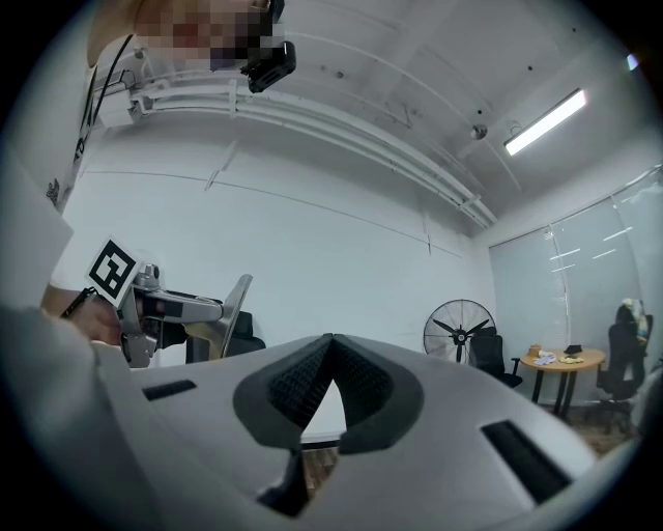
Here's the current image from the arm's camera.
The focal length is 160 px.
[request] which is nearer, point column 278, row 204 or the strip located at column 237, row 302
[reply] The strip located at column 237, row 302 is closest.
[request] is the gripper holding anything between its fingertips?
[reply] No, nothing there
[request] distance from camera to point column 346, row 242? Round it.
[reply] Depth: 1.4 meters.
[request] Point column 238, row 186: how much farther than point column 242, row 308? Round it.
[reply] About 0.2 meters further away.
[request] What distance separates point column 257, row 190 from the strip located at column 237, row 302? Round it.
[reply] It's about 1.4 meters.
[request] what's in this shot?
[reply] A fisheye view over a pale gripper with dark textured fingers in a white-walled room, with a hand and a marker-tagged device on the left and a fan, round table and office chairs at the back right.
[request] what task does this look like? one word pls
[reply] Unclear
